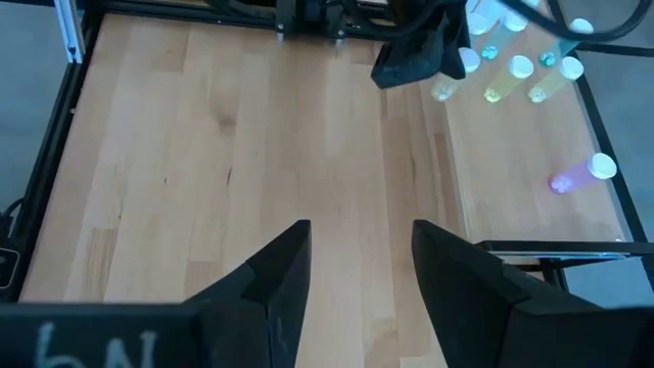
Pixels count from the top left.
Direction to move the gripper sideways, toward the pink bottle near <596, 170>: right.
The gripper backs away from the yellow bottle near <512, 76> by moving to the left.
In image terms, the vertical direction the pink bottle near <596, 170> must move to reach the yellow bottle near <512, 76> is up.
